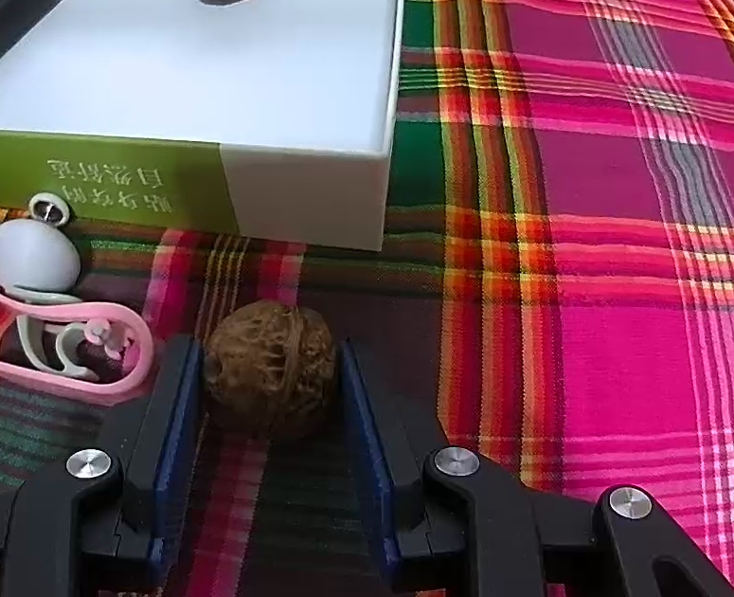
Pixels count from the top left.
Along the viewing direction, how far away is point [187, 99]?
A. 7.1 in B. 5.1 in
A.
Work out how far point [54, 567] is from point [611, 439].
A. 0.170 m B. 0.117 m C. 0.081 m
B.
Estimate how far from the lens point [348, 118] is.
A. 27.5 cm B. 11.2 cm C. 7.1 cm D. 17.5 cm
D.
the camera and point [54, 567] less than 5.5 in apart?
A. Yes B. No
A.
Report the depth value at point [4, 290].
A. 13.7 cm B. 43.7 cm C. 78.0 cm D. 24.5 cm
A.
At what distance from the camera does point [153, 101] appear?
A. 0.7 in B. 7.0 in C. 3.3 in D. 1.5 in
B.
